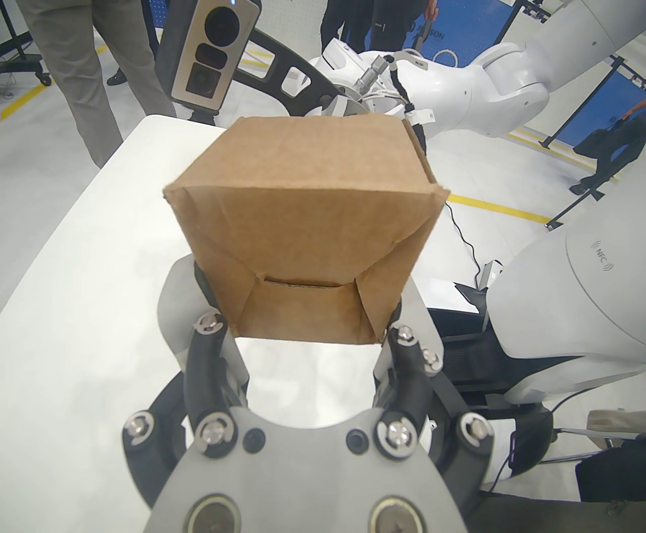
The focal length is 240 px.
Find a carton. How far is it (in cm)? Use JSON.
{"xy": [303, 201], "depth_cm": 6.9}
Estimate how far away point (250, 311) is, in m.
0.107
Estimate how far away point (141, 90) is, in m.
0.926
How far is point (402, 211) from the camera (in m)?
0.070
